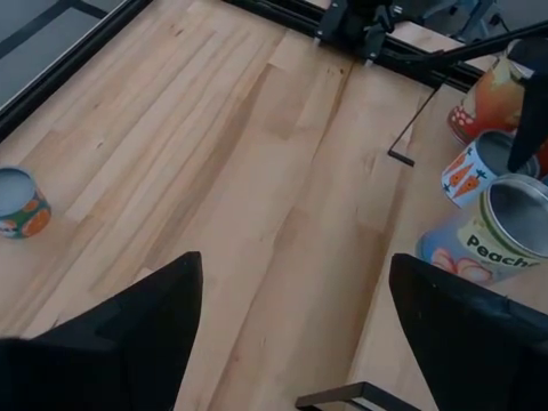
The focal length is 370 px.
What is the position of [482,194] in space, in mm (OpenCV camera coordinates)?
(152, -8, 271)

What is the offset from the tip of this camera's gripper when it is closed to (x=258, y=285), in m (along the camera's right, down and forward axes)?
(-0.028, 0.080, 0.348)

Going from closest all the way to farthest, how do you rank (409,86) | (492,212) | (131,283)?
1. (492,212)
2. (131,283)
3. (409,86)

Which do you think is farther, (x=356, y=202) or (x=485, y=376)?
(x=356, y=202)

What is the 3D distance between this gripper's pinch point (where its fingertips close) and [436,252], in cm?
24.2

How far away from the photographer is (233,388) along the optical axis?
397 mm

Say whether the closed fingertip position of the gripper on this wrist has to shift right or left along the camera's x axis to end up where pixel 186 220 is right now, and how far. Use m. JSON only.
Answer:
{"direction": "left", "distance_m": 0.123}

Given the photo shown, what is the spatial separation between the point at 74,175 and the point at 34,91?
0.15m

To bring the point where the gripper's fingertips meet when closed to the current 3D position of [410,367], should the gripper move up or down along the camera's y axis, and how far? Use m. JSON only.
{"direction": "down", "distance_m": 0.110}

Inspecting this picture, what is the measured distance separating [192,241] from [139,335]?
1.357 ft

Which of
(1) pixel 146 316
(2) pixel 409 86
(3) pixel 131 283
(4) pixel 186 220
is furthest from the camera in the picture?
(2) pixel 409 86

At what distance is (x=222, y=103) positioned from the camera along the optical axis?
0.59 metres

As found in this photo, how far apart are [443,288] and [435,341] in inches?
0.52

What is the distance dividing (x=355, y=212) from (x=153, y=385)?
491mm

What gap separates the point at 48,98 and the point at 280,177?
35.9 cm

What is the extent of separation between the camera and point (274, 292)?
1.500 feet

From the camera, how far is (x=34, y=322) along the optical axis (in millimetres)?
388

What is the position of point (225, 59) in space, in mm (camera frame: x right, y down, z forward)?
(-85, -256, 648)

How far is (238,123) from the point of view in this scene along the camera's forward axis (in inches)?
22.87

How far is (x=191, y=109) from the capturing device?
57.7 cm

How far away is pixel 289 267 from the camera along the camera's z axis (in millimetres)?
477

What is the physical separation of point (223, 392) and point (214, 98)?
42.8cm

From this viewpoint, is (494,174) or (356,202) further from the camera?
(356,202)

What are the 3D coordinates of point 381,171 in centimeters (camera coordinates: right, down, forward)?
(17.1, -5.3, 58.9)

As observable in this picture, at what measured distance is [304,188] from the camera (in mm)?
543

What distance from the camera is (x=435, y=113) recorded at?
0.46m

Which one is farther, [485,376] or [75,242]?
[75,242]
